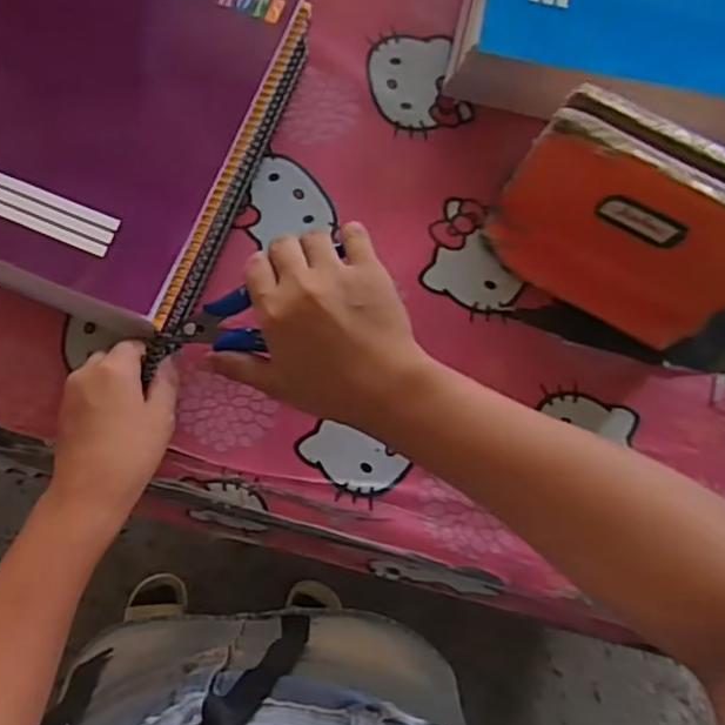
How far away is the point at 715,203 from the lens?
0.441 metres

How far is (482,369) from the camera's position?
0.501 meters

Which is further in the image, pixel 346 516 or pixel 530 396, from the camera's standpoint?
pixel 530 396

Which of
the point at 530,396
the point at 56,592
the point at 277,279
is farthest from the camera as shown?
the point at 530,396

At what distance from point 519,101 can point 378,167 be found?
0.113 meters

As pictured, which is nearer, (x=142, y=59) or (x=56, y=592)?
(x=56, y=592)

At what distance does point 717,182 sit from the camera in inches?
17.56

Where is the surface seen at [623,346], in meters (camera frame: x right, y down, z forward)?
(0.168, -0.008, 0.526)

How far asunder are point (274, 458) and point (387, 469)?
0.241 feet

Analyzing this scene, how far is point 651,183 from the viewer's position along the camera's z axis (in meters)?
0.448

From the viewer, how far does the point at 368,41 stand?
1.842ft

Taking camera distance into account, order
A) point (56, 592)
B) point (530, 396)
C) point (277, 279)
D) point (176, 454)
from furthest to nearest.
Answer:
point (530, 396), point (176, 454), point (277, 279), point (56, 592)

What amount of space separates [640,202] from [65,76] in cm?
36.6

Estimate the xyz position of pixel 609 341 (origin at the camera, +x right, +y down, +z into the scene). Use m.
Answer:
(0.159, -0.011, 0.526)

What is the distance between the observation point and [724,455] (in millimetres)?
512

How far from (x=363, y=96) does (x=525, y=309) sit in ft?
0.648

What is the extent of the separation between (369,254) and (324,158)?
0.156m

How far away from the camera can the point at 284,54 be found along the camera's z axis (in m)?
0.486

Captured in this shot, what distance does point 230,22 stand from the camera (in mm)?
485

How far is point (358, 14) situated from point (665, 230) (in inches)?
10.86

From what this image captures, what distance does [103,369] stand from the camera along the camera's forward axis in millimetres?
374

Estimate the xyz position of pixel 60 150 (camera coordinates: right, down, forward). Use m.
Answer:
(-0.195, -0.134, 0.434)
